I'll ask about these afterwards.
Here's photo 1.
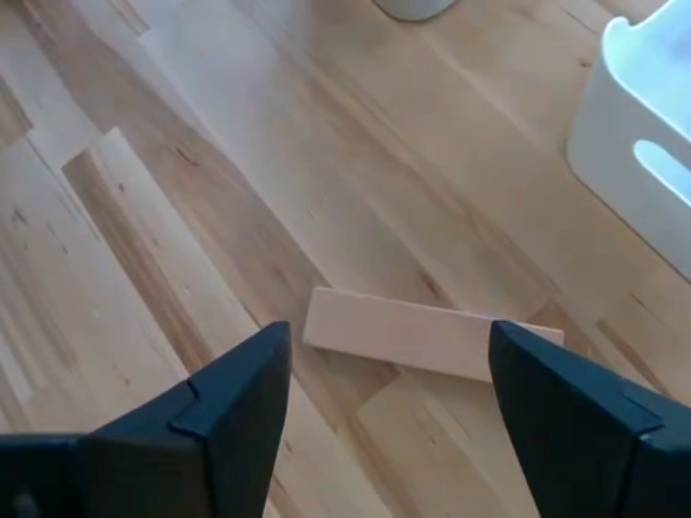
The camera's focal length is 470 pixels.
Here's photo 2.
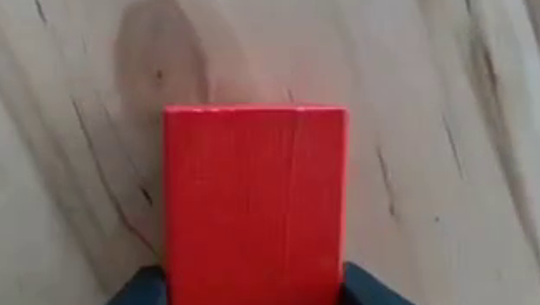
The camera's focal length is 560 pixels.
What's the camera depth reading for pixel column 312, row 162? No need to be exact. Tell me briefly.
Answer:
Around 9cm.
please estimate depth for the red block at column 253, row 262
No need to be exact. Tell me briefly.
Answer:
The red block at column 253, row 262 sits about 9cm away.
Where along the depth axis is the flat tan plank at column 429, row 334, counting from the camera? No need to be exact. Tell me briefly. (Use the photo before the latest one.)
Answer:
About 23cm.
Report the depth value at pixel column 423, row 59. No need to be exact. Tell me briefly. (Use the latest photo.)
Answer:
11cm, roughly.
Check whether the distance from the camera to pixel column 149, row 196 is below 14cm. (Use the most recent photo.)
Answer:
Yes
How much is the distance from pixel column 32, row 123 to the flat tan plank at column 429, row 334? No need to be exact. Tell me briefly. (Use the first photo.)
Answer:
Just about 29cm.
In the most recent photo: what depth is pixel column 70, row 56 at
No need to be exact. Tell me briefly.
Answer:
It's about 10cm away.
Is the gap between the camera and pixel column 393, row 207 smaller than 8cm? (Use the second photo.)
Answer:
No
